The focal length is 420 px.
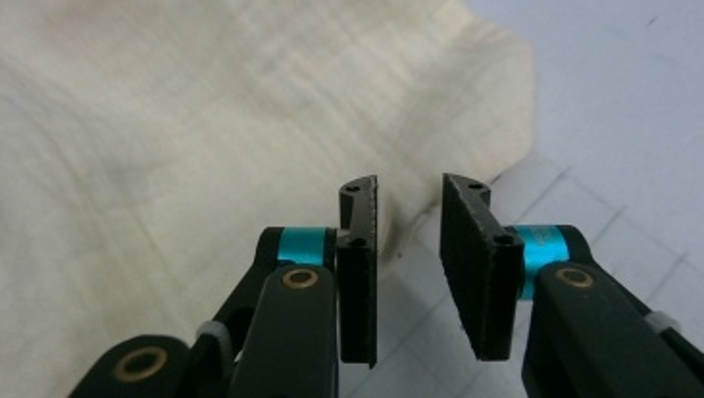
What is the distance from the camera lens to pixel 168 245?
132 millimetres

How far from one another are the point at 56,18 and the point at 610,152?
0.730ft

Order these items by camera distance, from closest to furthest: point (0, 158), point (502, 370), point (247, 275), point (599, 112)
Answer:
1. point (247, 275)
2. point (502, 370)
3. point (599, 112)
4. point (0, 158)

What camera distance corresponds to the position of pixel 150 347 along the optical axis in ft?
0.190

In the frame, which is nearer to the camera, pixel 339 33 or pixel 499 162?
pixel 499 162

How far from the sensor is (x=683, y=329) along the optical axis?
0.106m

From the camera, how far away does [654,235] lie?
11.6cm

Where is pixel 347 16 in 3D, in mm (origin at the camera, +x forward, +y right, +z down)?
(161, -2, -71)

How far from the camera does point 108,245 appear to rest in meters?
0.135

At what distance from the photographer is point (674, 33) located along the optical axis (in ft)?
0.465

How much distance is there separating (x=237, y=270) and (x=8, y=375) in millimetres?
70

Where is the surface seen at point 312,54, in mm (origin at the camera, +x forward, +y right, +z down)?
(156, -15, -54)

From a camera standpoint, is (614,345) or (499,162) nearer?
(614,345)

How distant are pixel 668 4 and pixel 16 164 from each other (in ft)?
0.795

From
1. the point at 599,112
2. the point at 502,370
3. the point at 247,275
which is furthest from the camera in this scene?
the point at 599,112

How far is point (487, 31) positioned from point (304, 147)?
8.0cm

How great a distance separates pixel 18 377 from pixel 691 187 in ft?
0.667

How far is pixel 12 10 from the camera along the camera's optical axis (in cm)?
18.6

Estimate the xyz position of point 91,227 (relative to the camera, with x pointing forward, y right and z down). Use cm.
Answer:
(13.8, -8.5, 0.9)

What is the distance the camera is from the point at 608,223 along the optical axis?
4.67 inches

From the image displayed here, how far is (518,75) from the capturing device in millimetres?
137

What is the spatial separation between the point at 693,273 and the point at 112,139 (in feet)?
0.617

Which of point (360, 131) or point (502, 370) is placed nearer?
point (502, 370)
